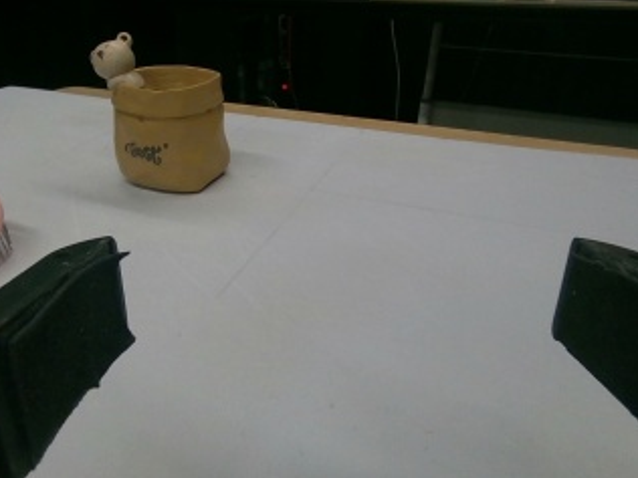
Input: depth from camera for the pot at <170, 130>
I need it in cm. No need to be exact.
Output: 29 cm
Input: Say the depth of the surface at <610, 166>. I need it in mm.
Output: 374 mm
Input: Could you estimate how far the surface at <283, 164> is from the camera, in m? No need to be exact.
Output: 0.37 m
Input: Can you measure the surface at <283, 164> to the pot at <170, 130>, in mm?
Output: 106 mm
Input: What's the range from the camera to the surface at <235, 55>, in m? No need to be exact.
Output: 1.65 m
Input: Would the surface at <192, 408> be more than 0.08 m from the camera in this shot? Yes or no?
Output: yes
